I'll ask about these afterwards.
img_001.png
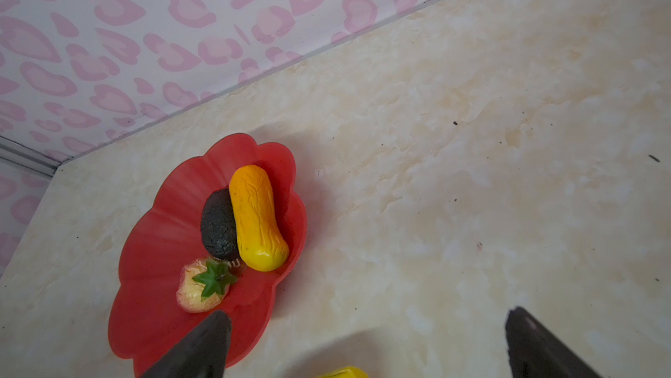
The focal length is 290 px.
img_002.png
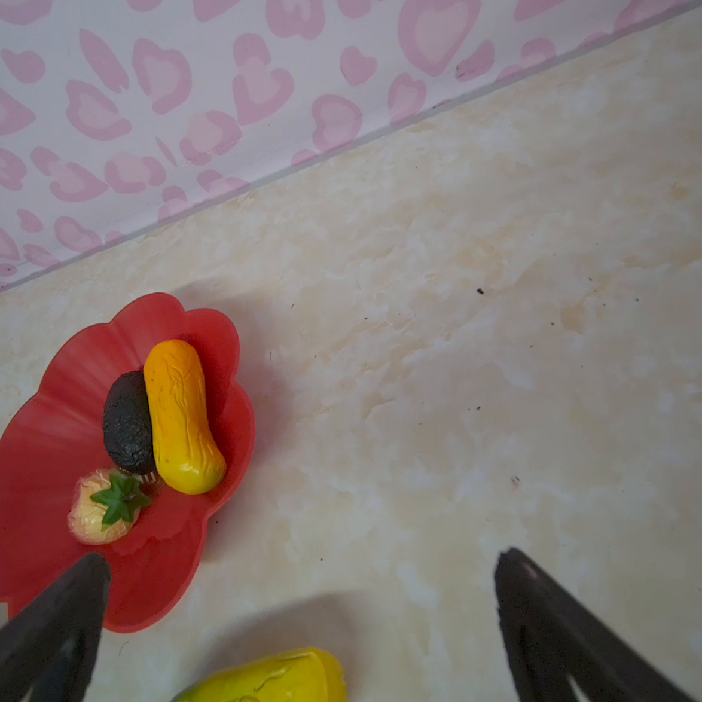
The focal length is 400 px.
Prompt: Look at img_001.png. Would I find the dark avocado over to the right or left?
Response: Left

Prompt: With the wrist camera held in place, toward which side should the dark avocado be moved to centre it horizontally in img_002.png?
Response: Right

